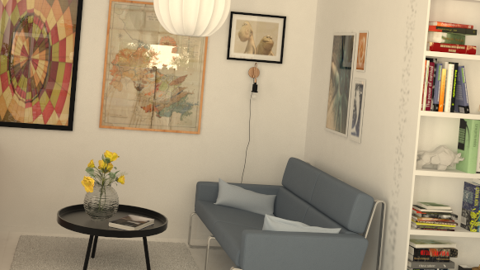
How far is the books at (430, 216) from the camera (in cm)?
447.1
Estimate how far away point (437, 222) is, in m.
4.507
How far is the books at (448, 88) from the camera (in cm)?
447.9
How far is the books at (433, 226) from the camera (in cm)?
447.4
